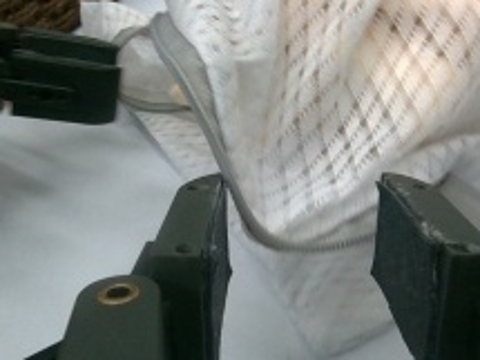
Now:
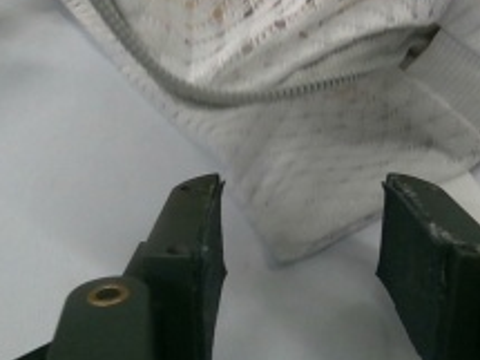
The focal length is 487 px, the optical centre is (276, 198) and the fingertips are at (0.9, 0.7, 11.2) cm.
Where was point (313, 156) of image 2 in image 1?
[346, 267]
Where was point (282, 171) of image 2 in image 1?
[320, 278]
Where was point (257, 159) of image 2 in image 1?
[300, 267]
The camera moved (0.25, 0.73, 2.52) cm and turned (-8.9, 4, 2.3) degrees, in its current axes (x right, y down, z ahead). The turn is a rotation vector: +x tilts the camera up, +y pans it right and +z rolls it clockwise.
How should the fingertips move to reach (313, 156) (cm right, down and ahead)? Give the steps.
Same point in image 1: (346, 267)
Lens distortion: small
Corrected for the turn = (346, 267) rotated by (8.9, -4, -2.3) degrees = (312, 189)
Shift in y = 189 − 156 = 33 px
Pixels from centre = 189 − 198 = -9 px
Depth = (focal length × move down − pixels from centre × move ahead) / shift = (487 × 0.73 − (-9) × 2.52) / 33 = (355.51 − (-22.68)) / 33 = 378.19 / 33 = 11.5 cm
Right of the camera = (x − centre x) × depth / focal length = (313 − 276) × 11.5 / 487 = 0.9 cm
Down from the camera = (y − centre y) × depth / focal length = (156 − 198) × 11.5 / 487 = -1.0 cm
Offset = (right, down, depth) − fingertips = (0.9, -1.0, 11.5) − (0.9, 0.7, 11.2) = (0.0, -1.7, 0.3) cm
Between the fingers? maybe
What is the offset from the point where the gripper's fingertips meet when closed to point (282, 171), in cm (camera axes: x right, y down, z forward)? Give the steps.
Same point in image 1: (320, 278)
Lens distortion: small
Corrected for the turn = (320, 278) rotated by (8.9, -4, -2.3) degrees = (287, 200)
Shift in y = 200 − 171 = 29 px
Pixels from centre = 200 − 198 = 2 px
Depth = (focal length × move down − pixels from centre × move ahead) / shift = (487 × 0.73 − 2 × 2.52) / 29 = (355.51 − 5.04) / 29 = 350.47 / 29 = 12.1 cm
Right of the camera = (x − centre x) × depth / focal length = (282 − 276) × 12.1 / 487 = 0.1 cm
Down from the camera = (y − centre y) × depth / focal length = (171 − 198) × 12.1 / 487 = -0.7 cm
Offset = (right, down, depth) − fingertips = (0.1, -0.7, 12.1) − (0.9, 0.7, 11.2) = (-0.8, -1.4, 0.9) cm
Between the fingers? maybe
